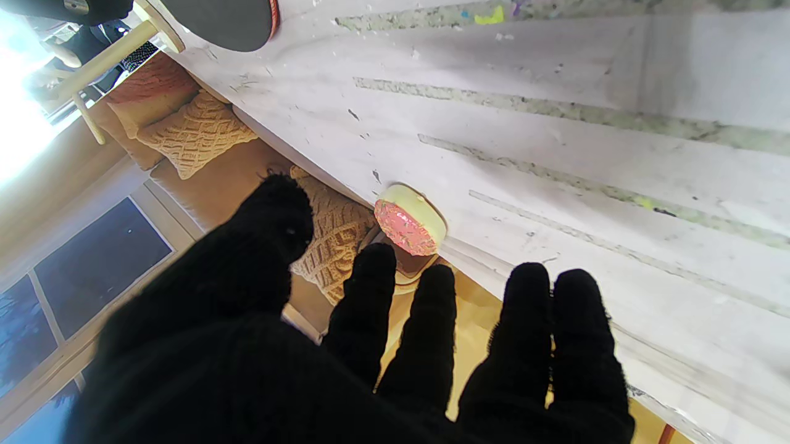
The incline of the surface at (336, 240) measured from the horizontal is 81 degrees.
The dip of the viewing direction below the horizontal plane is 14 degrees.
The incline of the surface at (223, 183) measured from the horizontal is 86 degrees.
